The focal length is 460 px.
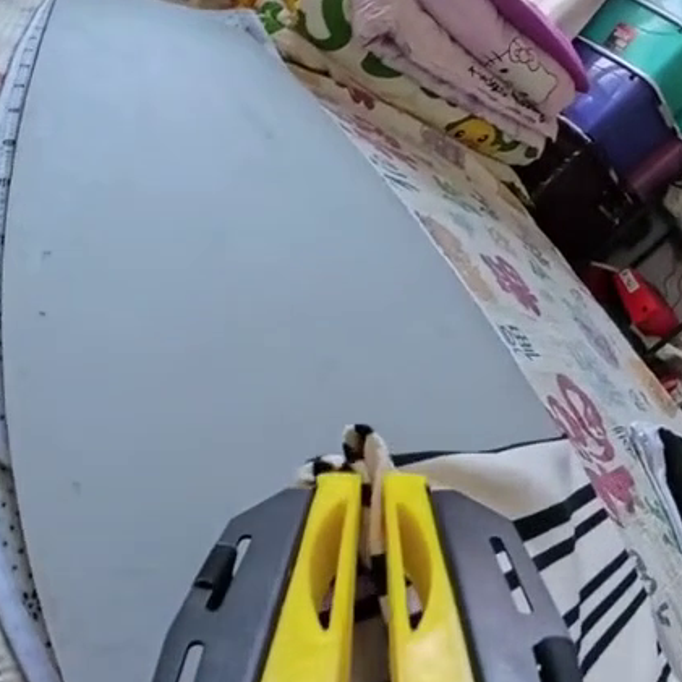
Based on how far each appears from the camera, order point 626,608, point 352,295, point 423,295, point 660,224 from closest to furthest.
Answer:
point 626,608
point 352,295
point 423,295
point 660,224

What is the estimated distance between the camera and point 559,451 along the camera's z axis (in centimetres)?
40.9

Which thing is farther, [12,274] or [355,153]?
[355,153]

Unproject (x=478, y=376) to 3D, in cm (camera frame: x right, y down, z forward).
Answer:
(16.1, 3.8, 52.1)

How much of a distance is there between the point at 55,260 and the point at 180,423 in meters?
0.16

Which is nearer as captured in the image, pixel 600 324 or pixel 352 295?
pixel 352 295

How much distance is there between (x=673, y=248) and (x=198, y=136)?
9.794 feet

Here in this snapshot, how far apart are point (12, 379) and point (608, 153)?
8.474ft

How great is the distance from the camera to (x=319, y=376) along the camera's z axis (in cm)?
36.3

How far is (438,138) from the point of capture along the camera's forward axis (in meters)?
1.53

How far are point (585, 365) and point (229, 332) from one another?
834 mm

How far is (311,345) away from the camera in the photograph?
1.262 ft

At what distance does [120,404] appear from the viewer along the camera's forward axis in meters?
0.25

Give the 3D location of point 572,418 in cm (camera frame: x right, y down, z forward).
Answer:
(37.7, 11.2, 67.7)

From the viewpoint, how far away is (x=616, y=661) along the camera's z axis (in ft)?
0.87

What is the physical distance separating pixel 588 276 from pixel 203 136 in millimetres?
2406

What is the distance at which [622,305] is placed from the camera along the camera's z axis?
7.351 feet

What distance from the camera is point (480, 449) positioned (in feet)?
1.38

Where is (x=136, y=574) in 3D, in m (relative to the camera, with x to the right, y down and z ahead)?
(-0.101, 0.105, 0.186)

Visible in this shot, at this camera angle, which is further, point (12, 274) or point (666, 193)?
point (666, 193)

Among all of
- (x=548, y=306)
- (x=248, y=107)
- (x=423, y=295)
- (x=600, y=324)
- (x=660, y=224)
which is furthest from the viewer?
(x=660, y=224)

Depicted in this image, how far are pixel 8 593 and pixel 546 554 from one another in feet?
1.13

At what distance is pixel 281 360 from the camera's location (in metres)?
0.35
